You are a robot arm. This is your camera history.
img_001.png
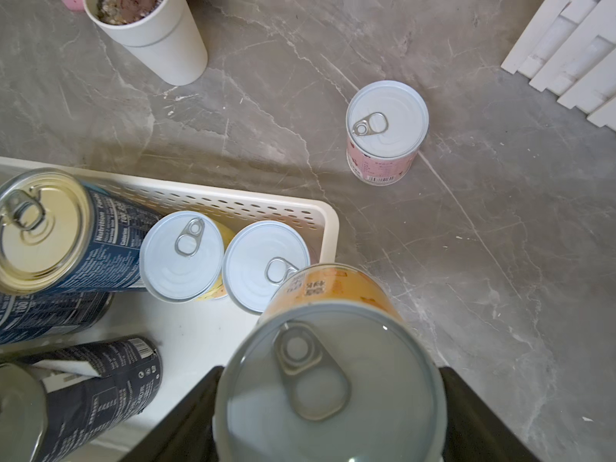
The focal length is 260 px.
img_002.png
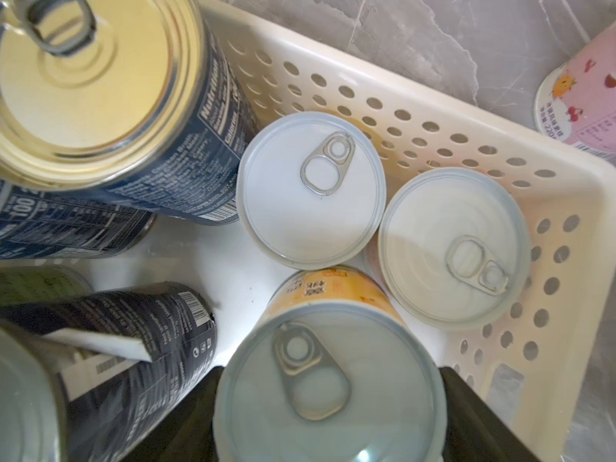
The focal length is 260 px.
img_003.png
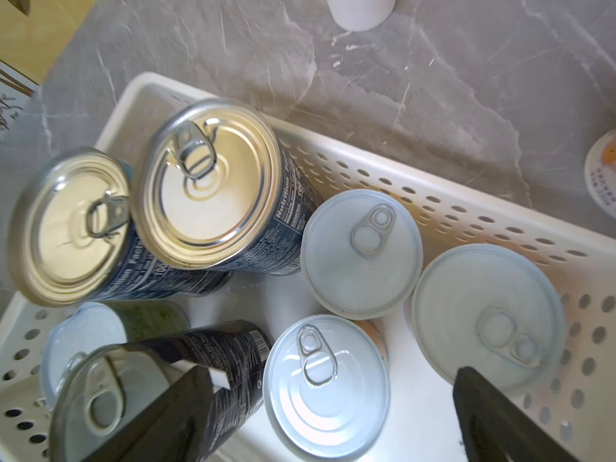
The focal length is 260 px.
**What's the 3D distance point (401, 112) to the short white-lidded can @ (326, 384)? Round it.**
distance from point (401, 112) to the short white-lidded can @ (326, 384) is roughly 22cm

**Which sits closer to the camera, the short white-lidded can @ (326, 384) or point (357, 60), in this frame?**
The short white-lidded can @ (326, 384) and point (357, 60) differ in depth, and the closer of them is the short white-lidded can @ (326, 384).

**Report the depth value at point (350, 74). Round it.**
Point (350, 74) lies at roughly 25cm from the camera.

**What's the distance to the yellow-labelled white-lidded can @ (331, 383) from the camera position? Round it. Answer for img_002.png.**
In camera coordinates, the yellow-labelled white-lidded can @ (331, 383) has a depth of 8cm.

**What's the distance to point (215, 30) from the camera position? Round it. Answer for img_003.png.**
Relative to the camera, point (215, 30) sits at a depth of 31cm.

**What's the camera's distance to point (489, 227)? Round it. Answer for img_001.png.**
Relative to the camera, point (489, 227) sits at a depth of 27cm.

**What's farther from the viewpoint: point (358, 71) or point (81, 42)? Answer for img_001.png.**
Of point (358, 71) and point (81, 42), the one with the larger depth is point (81, 42).

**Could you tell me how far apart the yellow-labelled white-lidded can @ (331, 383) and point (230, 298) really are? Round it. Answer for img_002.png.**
Straight-line distance, the yellow-labelled white-lidded can @ (331, 383) to point (230, 298): 13cm.

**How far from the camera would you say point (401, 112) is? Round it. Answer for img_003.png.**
Point (401, 112) sits 23cm from the camera.

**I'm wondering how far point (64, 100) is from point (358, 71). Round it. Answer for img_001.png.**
The distance of point (358, 71) from point (64, 100) is about 38cm.

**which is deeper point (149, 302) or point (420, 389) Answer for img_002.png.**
Between point (149, 302) and point (420, 389), the one lying at greater depth is point (149, 302).

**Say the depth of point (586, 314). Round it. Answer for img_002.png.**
Point (586, 314) sits 10cm from the camera.

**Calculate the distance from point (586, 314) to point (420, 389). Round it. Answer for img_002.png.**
From point (586, 314) to point (420, 389) it is 9cm.

